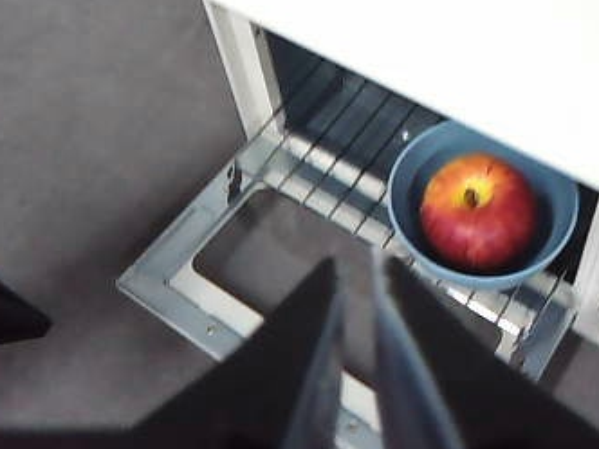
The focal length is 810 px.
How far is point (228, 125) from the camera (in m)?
0.733
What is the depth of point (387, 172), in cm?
64.1
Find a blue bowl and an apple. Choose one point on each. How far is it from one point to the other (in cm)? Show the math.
Blue bowl: pixel (448, 139), depth ≈ 53.9 cm
Apple: pixel (480, 210), depth ≈ 49.5 cm
Difference across the image ≈ 4.4 cm
Depth difference = 53.9 - 49.5 = 4.4 cm
Total distance = sqrt(difference across the image^2 + depth difference^2) = sqrt(4.4^2 + 4.4^2) = 6.2 cm
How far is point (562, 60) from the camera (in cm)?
48.6
